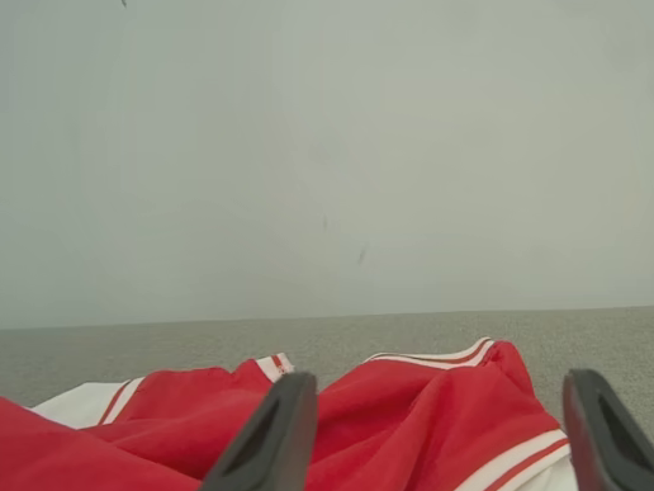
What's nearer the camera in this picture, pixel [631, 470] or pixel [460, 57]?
Pixel [631, 470].
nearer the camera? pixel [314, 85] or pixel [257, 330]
Pixel [257, 330].
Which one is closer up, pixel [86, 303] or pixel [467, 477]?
Pixel [467, 477].
